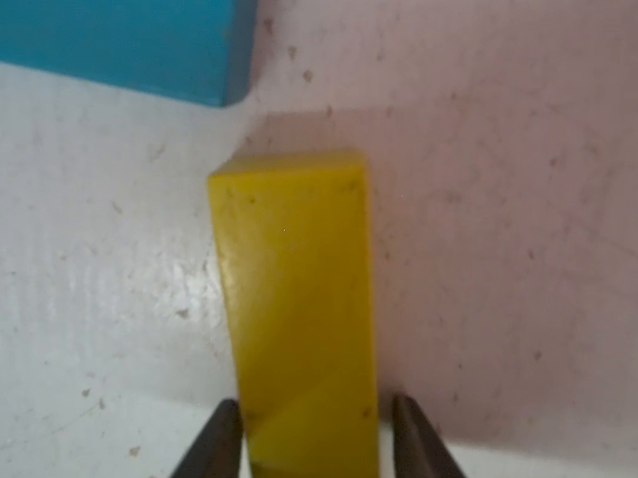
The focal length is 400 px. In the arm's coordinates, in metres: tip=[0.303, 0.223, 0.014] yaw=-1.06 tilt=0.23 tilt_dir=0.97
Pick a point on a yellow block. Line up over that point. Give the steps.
Yellow block: at (294, 270)
Where the gripper would land: (328, 421)
Offset right in the image ≈ -0.005 m
Offset up in the image ≈ 0.043 m
Image right, in the arm's axes = (cos(yaw), sin(yaw)) = (cos(-1.06), sin(-1.06)) = (0.489, -0.872)
Image up, in the arm's axes = (-sin(yaw), cos(yaw)) = (0.872, 0.489)
Move = offset right · image right + offset up · image up = -0.005 · (0.489, -0.872) + 0.043 · (0.872, 0.489) = (0.035, 0.025) m
Goal = tip + move = (0.303, 0.223) + (0.035, 0.025) = (0.338, 0.248) m
Distance to move = √(0.035² + 0.025²) = 0.043 m
Lined up before the move (within 0.02 m)? 0.043 ≥ 0.02, so no
